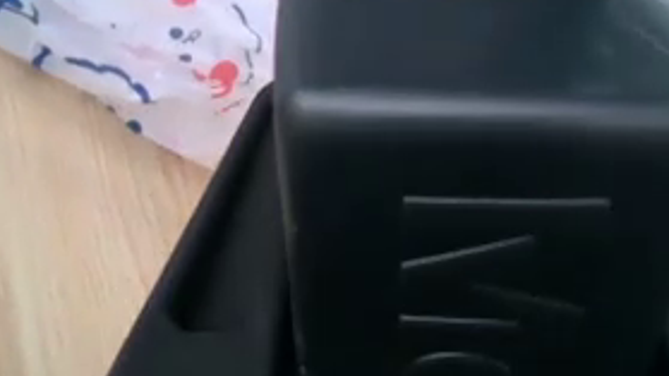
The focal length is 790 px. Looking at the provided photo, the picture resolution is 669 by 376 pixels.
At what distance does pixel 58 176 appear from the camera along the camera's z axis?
26.5 cm

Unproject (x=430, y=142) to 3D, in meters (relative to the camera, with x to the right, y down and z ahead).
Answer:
(0.007, -0.004, 0.060)

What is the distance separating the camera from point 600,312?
71 mm

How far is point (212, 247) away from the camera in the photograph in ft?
0.30

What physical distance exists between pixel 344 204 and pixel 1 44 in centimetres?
24.6

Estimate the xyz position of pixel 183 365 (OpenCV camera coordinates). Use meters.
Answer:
(-0.014, 0.017, 0.076)

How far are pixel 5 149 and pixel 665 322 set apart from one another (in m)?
0.22

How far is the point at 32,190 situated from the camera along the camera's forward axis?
250 mm

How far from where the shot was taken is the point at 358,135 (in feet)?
0.20

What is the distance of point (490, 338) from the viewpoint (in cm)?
7.4

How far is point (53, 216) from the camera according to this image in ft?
0.82

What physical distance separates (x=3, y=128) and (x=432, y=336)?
8.56 inches

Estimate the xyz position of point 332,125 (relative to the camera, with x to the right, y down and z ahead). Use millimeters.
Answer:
(0, -5, 60)

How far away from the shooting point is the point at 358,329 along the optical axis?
0.245 feet

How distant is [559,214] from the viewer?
64 millimetres
